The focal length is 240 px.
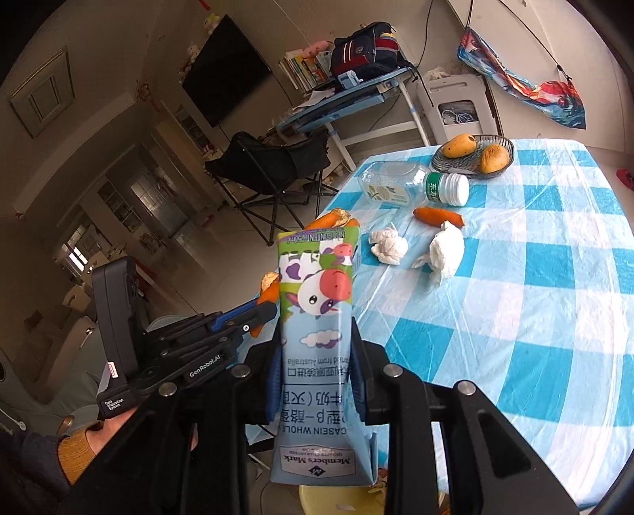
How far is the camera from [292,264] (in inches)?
3.99

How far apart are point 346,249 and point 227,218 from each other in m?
2.93

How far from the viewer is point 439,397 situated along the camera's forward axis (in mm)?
66

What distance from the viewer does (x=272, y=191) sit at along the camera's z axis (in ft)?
3.58

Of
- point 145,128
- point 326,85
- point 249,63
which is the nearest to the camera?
point 326,85

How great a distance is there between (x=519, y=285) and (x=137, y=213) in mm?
4986

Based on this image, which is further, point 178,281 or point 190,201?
point 190,201

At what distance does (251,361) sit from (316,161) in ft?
3.77

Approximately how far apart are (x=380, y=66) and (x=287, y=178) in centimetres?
67.8

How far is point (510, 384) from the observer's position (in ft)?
0.37

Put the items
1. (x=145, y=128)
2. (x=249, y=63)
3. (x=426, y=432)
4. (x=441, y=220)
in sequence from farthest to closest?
(x=145, y=128)
(x=249, y=63)
(x=441, y=220)
(x=426, y=432)

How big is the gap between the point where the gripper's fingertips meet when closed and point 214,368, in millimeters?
77

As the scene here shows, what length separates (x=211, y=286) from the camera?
165.8 cm

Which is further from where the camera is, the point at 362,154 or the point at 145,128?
the point at 145,128

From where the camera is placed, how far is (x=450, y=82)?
0.75 metres

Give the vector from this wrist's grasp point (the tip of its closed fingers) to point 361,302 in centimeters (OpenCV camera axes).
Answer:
(4.5, 0.1, 11.9)

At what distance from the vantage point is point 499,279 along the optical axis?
17.3cm

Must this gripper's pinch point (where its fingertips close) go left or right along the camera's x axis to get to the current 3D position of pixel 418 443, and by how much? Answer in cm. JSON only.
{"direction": "right", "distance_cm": 2.4}

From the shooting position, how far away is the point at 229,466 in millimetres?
39

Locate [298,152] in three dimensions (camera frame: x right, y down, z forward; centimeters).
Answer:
(-8.5, -51.5, 102.5)

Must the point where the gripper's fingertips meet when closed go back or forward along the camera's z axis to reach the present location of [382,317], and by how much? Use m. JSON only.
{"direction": "forward", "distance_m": 0.091}

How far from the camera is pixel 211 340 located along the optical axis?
0.16 metres

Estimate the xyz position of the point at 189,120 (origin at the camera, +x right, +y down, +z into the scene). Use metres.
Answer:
(-1.767, -2.003, 2.582)

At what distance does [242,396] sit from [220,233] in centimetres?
266.6

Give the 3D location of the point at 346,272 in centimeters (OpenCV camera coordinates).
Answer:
(1.2, 0.3, 9.7)

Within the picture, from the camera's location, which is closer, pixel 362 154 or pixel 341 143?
pixel 341 143

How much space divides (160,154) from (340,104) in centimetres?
412.9
